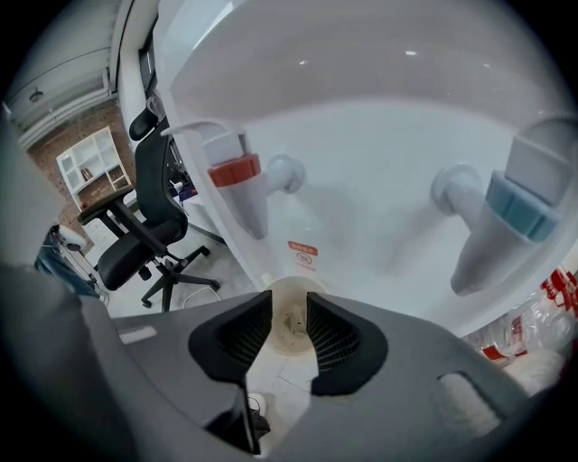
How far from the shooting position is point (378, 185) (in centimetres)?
6.9

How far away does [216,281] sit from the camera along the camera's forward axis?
0.851 metres

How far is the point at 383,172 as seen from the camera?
0.210ft

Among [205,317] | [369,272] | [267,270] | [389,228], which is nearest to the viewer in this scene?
[205,317]

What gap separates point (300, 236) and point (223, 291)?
0.924 meters

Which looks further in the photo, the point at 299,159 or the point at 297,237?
the point at 297,237

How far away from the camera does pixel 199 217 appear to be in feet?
3.526

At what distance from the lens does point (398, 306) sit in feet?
0.360

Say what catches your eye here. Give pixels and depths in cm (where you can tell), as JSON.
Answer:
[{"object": "red tap", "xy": [237, 172], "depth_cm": 5.7}, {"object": "pale paper cup", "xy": [292, 328]}, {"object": "blue tap", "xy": [516, 203]}, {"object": "white water dispenser", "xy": [378, 162]}]

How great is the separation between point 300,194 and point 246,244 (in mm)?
95

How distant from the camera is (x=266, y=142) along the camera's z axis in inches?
3.46

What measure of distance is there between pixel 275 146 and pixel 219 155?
46 millimetres

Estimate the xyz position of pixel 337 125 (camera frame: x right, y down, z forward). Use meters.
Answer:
(0.026, -0.056, 0.063)

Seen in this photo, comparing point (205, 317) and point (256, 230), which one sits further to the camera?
point (256, 230)

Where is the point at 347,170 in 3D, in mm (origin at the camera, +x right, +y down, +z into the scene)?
(34, -34, 74)

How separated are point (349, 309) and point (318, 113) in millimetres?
117

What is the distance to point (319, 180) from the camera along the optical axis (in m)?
0.086

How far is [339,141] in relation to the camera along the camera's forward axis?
0.221 ft
